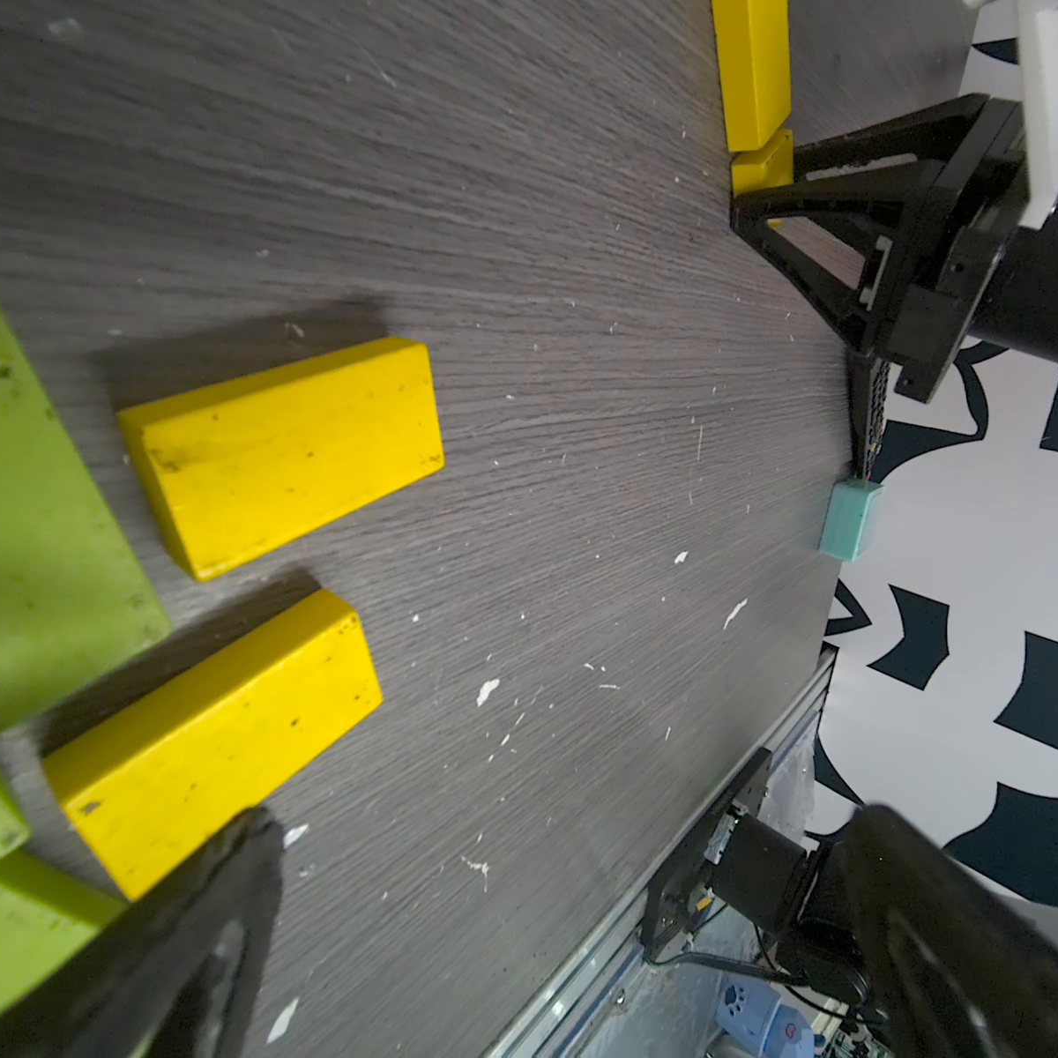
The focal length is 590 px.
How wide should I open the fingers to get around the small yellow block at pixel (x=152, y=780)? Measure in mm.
32

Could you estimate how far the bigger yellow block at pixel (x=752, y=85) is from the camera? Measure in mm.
219

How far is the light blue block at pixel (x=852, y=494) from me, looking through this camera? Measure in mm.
507

